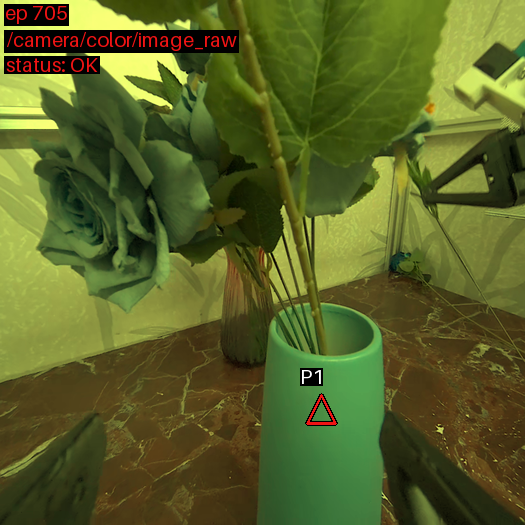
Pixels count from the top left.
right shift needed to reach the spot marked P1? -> Yes
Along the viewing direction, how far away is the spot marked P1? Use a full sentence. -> The distance from the camera to the spot marked P1 is 16.3 cm.
